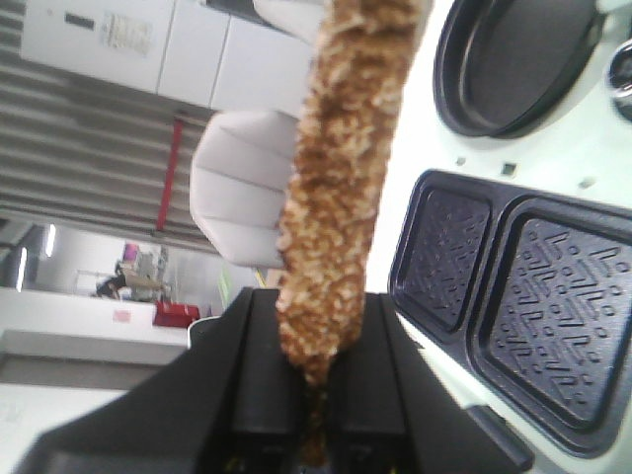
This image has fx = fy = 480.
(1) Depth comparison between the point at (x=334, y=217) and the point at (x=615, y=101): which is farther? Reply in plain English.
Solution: The point at (x=615, y=101) sits farther back.
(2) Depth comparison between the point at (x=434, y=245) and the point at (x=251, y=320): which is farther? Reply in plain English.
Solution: The point at (x=434, y=245) sits farther back.
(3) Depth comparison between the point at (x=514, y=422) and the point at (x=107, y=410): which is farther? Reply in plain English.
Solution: The point at (x=514, y=422) sits farther back.
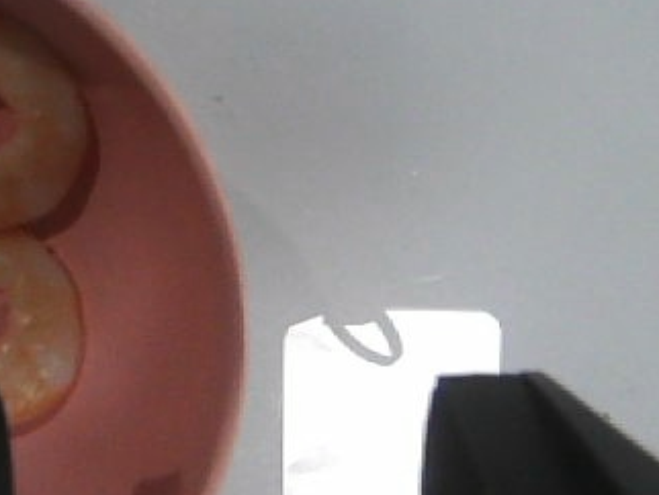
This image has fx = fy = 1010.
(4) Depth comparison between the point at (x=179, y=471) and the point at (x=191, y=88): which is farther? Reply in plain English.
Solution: The point at (x=191, y=88) sits farther back.
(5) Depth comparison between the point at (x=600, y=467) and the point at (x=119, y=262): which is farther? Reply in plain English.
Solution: The point at (x=119, y=262) sits farther back.
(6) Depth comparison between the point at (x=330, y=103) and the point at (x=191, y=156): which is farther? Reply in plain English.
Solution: The point at (x=330, y=103) sits farther back.
